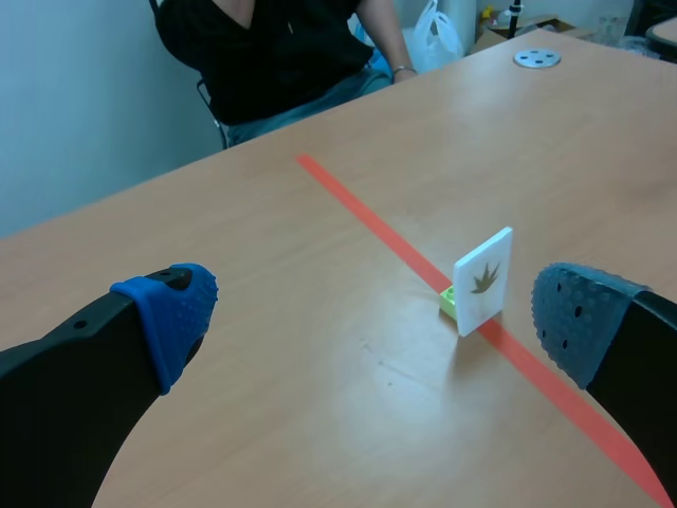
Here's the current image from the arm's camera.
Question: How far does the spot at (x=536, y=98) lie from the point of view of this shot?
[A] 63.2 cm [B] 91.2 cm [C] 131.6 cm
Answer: A

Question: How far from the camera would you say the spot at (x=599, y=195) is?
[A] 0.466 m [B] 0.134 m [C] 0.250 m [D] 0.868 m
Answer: A

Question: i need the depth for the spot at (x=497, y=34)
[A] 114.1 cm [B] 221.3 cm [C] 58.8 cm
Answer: B

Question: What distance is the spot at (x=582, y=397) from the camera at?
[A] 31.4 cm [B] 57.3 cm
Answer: A

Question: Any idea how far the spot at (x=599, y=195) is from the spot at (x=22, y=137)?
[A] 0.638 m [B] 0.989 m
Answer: B

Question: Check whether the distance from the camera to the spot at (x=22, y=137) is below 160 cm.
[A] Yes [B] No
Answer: A

